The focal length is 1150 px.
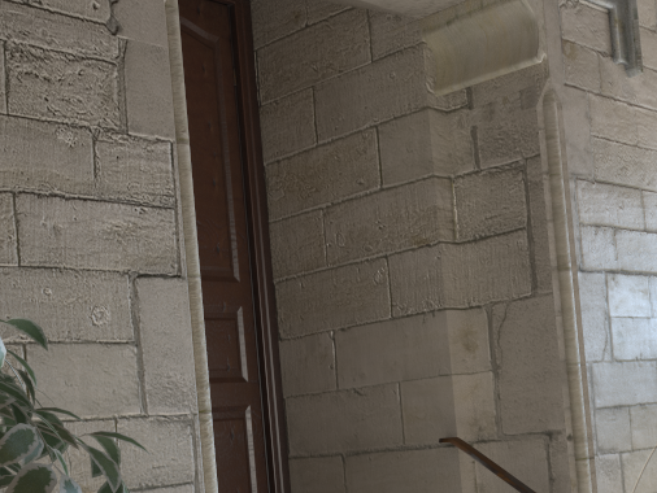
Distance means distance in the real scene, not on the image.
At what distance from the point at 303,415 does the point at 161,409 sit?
169 centimetres

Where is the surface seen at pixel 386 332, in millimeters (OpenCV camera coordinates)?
(181, 271, 3628)

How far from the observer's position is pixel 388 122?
3668mm

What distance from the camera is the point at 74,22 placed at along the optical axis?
2.27 metres

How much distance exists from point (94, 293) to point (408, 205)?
5.17ft

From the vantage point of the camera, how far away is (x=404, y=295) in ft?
11.7

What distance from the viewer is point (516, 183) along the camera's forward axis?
340cm

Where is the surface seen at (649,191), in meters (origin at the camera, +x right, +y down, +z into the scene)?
(1.02, -0.18, 3.63)

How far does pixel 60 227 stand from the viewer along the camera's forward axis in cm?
216

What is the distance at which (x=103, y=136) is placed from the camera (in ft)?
7.42

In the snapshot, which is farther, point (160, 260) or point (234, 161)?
point (234, 161)

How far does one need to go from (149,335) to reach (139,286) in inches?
3.8

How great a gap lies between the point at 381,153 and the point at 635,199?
2.66 ft

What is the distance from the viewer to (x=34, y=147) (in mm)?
2158

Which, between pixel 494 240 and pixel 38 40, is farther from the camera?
pixel 494 240

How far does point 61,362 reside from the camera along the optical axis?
211 cm

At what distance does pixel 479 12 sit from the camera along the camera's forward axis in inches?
135

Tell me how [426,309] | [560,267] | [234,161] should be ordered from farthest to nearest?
[234,161], [426,309], [560,267]

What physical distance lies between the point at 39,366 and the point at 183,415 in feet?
1.03

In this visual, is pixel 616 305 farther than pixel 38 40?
Yes

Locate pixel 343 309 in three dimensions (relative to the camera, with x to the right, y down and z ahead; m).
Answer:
(0.05, 0.21, 3.78)

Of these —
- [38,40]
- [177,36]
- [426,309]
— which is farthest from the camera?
[426,309]

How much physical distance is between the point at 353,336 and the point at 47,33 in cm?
175
